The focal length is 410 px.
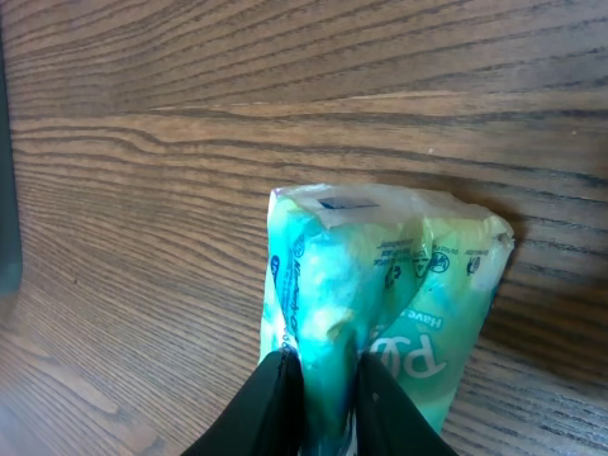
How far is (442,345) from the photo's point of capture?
9.5 centimetres

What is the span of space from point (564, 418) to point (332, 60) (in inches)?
4.51

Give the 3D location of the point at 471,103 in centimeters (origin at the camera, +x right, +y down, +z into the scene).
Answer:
(4.2, -3.1, 10.1)

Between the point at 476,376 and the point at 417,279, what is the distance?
1.59 inches

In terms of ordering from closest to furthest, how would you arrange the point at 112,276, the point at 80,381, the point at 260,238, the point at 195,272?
1. the point at 260,238
2. the point at 195,272
3. the point at 112,276
4. the point at 80,381

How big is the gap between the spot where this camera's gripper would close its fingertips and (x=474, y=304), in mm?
40

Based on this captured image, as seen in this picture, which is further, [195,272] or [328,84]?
[195,272]

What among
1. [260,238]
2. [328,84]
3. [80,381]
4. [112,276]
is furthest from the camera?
[80,381]

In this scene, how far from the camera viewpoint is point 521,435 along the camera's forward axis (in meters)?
0.102

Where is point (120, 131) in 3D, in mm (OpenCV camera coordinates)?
(-89, -47, 204)

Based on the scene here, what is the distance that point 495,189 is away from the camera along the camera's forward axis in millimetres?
99

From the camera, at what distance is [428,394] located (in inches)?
3.85

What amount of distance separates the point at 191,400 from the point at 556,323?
159 millimetres

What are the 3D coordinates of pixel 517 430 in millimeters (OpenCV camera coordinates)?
(55, 52, 102)

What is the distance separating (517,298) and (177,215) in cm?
13.8

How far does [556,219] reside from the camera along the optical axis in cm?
9.2

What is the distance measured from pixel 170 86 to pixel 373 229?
13.4 cm

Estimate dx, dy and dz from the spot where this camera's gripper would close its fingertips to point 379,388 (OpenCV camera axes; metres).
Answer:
(0.010, -0.005, -0.021)

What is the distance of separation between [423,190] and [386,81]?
0.109 feet

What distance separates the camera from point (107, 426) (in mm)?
252

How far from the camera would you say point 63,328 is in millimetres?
276

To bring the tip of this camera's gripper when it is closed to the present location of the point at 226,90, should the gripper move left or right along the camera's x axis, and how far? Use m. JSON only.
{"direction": "left", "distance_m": 0.032}

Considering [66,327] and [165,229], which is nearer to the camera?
[165,229]

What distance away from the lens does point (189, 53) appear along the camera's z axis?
16.6 centimetres

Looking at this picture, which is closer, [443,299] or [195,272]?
[443,299]

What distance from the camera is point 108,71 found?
0.205 m

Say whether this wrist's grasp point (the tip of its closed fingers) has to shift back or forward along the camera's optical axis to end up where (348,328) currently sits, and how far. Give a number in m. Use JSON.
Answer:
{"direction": "back", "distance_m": 0.018}
